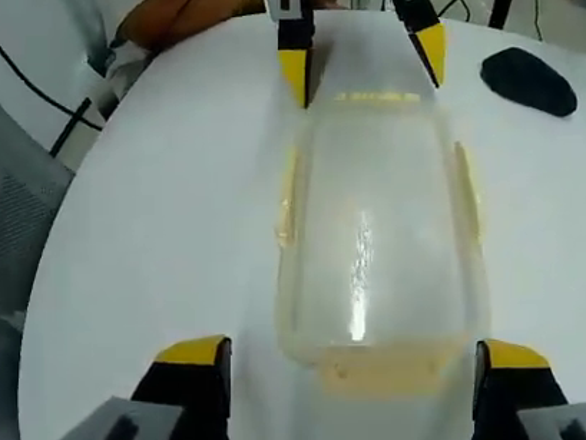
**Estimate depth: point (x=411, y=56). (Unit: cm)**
approx. 25 centimeters

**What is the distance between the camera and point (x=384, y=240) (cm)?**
approx. 17 centimeters

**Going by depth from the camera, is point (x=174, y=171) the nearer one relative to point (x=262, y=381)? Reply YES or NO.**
NO

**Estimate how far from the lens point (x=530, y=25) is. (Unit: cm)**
approx. 133 centimeters

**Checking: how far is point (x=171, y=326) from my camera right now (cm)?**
approx. 17 centimeters

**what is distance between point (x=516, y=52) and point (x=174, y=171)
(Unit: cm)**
approx. 32 centimeters

